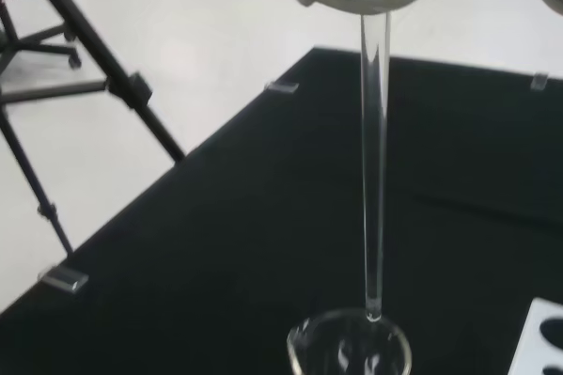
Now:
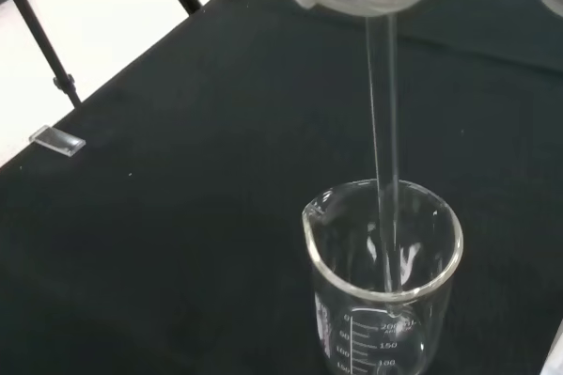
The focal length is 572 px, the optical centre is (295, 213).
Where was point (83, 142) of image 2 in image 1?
[86, 277]
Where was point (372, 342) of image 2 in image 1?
out of view
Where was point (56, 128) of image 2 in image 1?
[61, 266]
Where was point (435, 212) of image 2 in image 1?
[390, 333]
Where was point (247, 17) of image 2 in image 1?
[226, 164]
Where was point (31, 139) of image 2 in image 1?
[39, 277]
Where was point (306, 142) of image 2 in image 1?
[282, 271]
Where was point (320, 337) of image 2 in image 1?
out of view
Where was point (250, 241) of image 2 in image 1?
[238, 361]
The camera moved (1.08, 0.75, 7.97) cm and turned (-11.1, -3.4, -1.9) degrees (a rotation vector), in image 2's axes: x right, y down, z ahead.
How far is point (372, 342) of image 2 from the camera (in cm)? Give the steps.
In image 1: out of view, so can't triangulate
Estimated depth ≈ 26.5 cm
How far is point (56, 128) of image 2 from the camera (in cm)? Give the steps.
In image 1: (61, 266)
Lens distortion: small
With the camera's turn undone = (61, 266) rotated by (11.1, 3.4, 1.9) degrees = (100, 148)
Disparity in x = 100 - 56 = 44 px
Pixels from centre = 100 - 295 = -195 px
Depth = (focal length · move right - pixels from centre · move ahead) / disparity = (572 · 1.08 - (-195) · 7.97) / 44 = (617.76 - (-1554.15)) / 44 = 2171.91 / 44 = 49.4 cm
